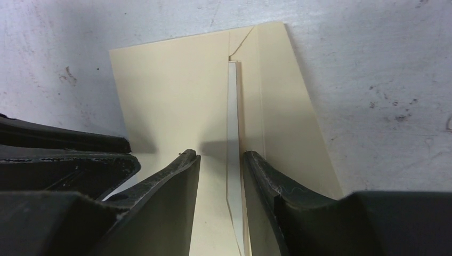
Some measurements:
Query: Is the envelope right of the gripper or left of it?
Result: left
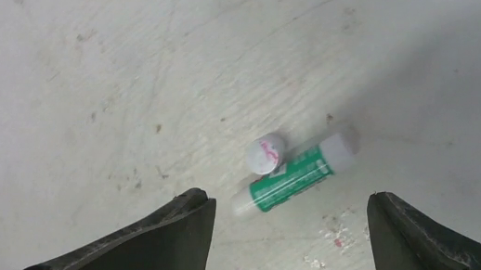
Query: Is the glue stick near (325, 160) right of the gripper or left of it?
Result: right
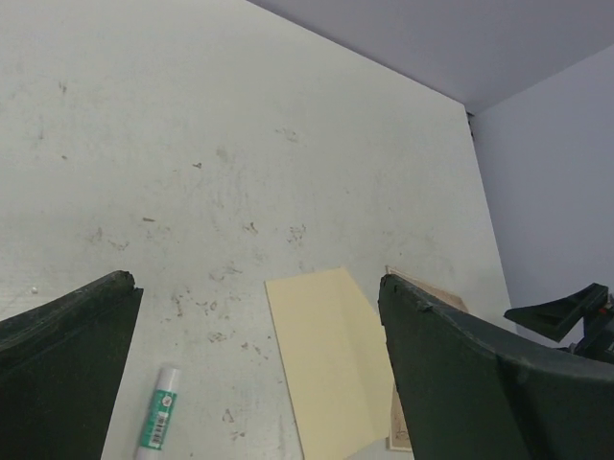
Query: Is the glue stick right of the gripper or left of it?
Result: left
